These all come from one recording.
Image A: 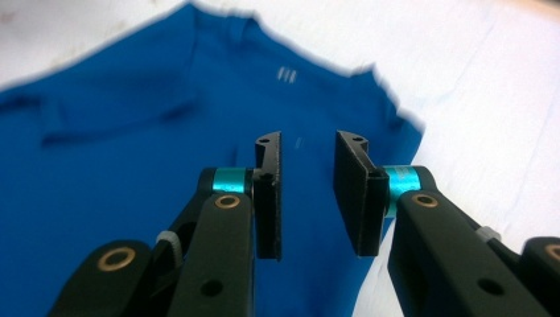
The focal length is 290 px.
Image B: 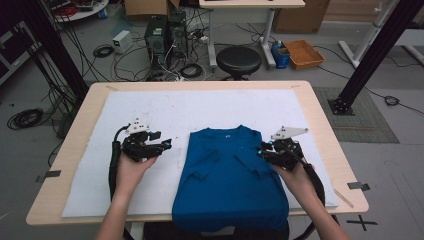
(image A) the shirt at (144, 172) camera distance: 19 cm
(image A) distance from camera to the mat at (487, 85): 25 cm
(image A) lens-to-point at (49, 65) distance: 25 cm
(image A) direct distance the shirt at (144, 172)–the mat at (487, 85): 29 cm
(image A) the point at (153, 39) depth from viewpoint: 26 cm
